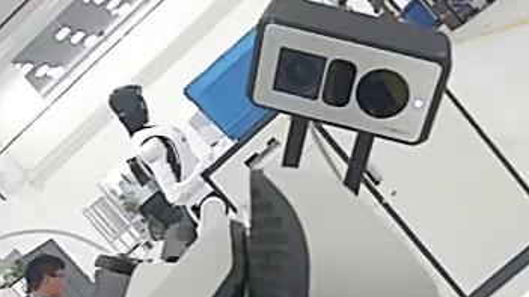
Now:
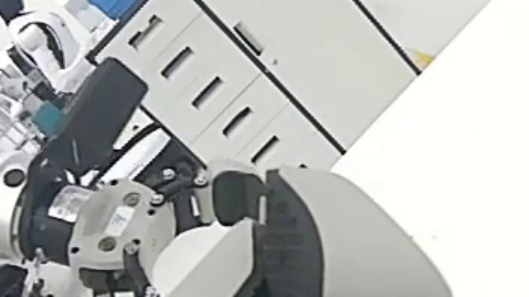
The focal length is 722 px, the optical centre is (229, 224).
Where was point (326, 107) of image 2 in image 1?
[447, 244]
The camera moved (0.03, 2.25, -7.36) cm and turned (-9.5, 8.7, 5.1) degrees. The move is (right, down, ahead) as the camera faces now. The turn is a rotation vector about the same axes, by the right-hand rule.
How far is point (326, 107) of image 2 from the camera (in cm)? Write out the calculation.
Same point in image 1: (447, 244)
Lens distortion: small
Corrected for the turn = (447, 244) rotated by (9.5, -8.7, -5.1) degrees = (329, 111)
Disparity in y = 111 - 107 = 4 px, too small to triangulate
Depth ≈ 227.1 cm
